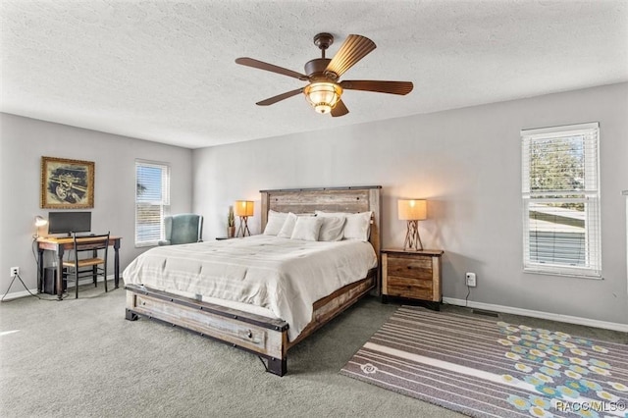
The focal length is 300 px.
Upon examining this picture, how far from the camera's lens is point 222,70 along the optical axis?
2859 mm

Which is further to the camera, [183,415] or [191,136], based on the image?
[191,136]

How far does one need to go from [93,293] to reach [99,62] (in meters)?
3.26

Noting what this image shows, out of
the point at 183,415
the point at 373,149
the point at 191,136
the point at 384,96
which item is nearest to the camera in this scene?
the point at 183,415

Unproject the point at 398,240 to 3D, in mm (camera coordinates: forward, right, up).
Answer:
(4285, 1196, -449)

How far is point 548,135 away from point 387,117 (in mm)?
1891

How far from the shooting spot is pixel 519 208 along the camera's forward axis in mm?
3557

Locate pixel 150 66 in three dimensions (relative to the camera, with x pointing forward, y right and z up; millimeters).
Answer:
(2762, -1483, 1296)

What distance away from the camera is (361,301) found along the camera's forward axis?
4043mm

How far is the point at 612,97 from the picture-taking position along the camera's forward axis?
3160 millimetres

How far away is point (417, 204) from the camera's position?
3842 mm

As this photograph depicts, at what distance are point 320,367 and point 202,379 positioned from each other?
2.85 feet

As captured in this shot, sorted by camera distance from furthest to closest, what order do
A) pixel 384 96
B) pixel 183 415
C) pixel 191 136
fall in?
pixel 191 136
pixel 384 96
pixel 183 415

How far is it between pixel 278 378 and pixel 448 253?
274 centimetres

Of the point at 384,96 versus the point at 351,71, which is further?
the point at 384,96

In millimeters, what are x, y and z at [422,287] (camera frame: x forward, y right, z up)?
(3684, 1313, -945)

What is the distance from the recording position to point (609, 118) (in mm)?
3172

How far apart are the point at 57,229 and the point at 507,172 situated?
609cm

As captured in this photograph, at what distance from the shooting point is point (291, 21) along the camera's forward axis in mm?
2098

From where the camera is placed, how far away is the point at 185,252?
311 centimetres

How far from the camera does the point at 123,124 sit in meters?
4.59

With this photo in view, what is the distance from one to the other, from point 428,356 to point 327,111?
214 centimetres

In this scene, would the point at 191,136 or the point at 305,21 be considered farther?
the point at 191,136
